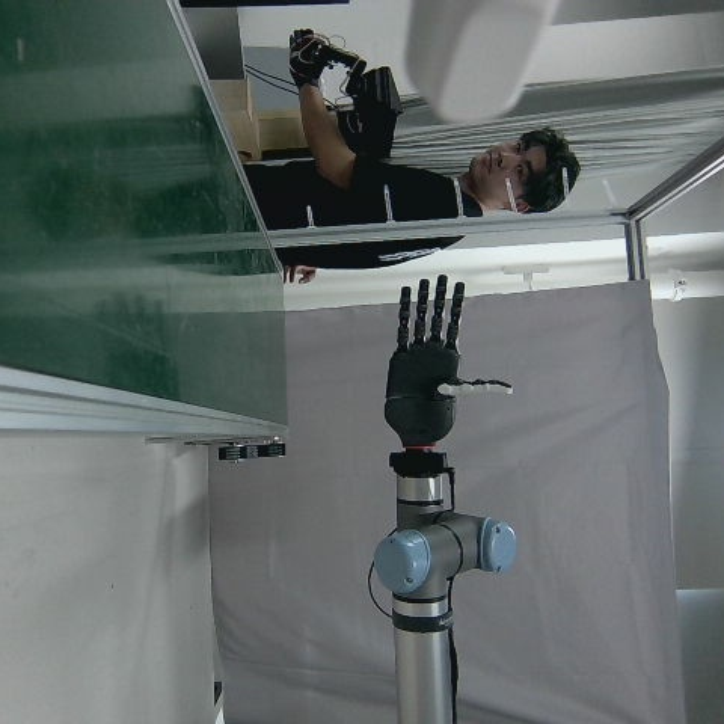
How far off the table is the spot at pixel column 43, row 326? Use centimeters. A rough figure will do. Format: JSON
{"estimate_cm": 0}
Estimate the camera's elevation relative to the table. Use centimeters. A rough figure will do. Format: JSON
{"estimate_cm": 10}
